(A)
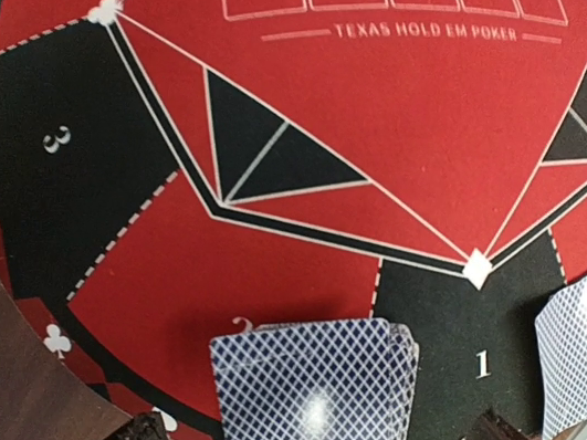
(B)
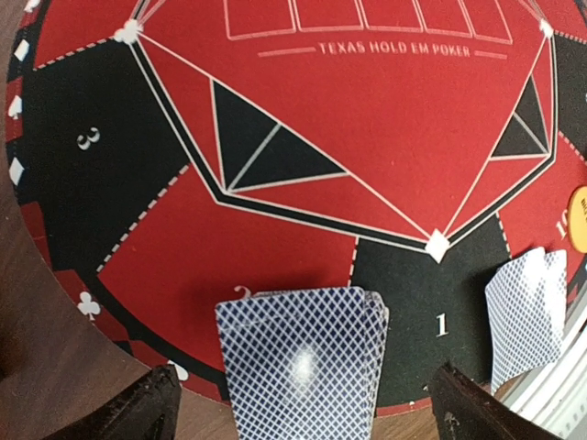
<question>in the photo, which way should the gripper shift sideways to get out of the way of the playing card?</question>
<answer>Left.</answer>
